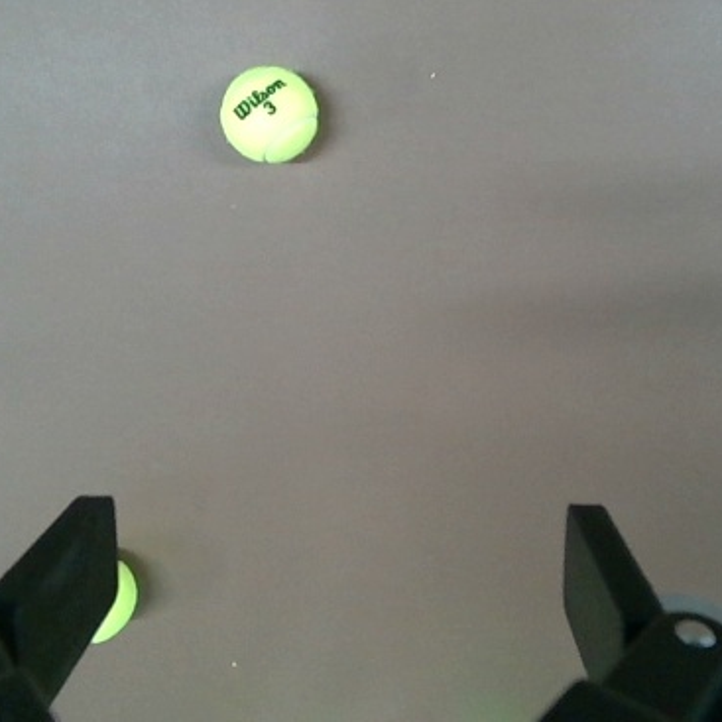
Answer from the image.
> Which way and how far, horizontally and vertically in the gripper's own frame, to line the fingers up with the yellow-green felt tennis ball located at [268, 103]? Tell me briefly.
Move 2.9 inches to the left and 5.4 inches up.
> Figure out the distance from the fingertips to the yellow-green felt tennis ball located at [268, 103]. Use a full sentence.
The distance separating the yellow-green felt tennis ball located at [268, 103] from the fingertips is 15.7 inches.
